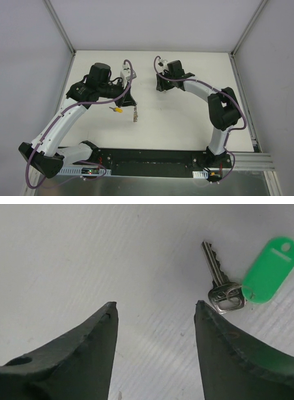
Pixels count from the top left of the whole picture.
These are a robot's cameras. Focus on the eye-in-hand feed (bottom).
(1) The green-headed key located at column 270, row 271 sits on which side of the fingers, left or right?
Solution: Right
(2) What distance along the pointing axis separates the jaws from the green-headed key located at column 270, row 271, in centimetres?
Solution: Roughly 4.0 centimetres
